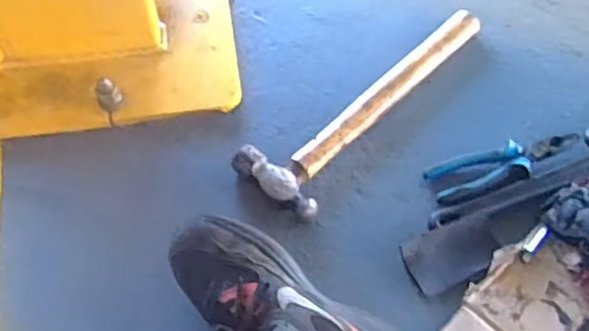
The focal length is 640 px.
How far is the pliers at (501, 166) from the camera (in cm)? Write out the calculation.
Opposite edges: (432, 188), (580, 136)
True size parallel to the image plane ≈ 19.0 cm
Size in the image = √((580 - 432)² + (188 - 136)²) = 157 px
Distance = focal length · true size / size in the image = 640 · 19.0 / 157 = 77.5 cm
